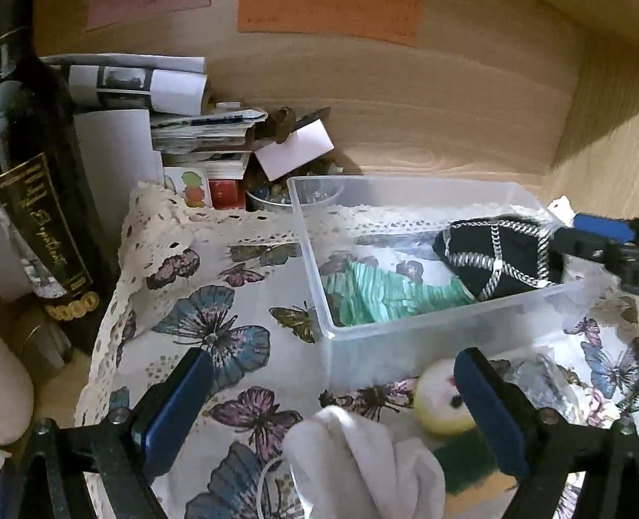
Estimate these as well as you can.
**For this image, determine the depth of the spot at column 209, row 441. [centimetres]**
15 centimetres

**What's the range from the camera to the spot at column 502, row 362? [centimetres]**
20 centimetres

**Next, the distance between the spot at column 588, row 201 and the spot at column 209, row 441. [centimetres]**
59 centimetres

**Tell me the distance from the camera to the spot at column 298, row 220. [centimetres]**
21 centimetres

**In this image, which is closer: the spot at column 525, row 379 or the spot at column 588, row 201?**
the spot at column 525, row 379

